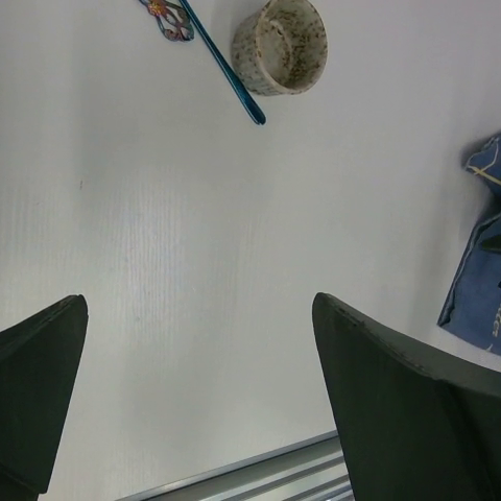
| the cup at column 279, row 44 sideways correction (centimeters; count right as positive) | 6.7 |
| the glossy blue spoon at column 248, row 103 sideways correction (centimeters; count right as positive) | 4.2 |
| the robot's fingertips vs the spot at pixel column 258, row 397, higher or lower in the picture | higher |
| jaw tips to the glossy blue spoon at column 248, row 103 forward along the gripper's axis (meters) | 0.234 |
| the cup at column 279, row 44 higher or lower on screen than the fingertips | higher |
